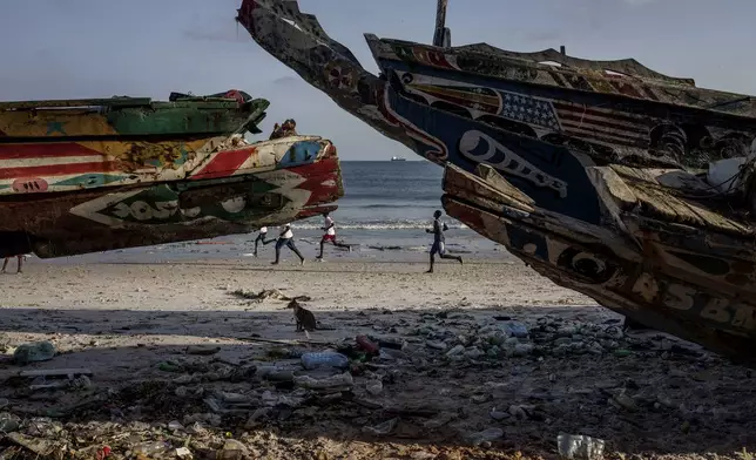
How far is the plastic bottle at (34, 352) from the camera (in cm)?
734.4
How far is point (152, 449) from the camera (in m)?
4.996
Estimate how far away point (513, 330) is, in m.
8.773
